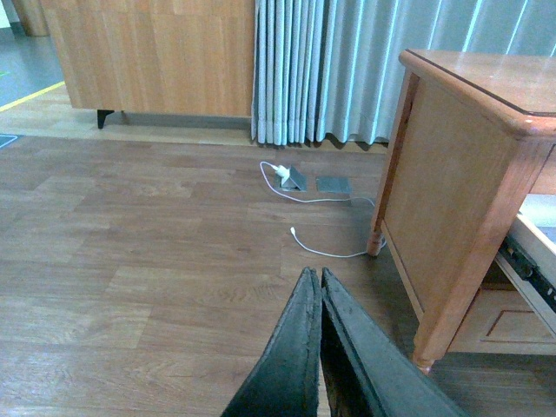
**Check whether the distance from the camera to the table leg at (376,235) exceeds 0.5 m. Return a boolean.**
true

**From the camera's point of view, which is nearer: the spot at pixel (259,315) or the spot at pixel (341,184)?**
the spot at pixel (259,315)

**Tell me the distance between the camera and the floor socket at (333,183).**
1.33 m

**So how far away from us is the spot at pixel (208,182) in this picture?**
1.29 m

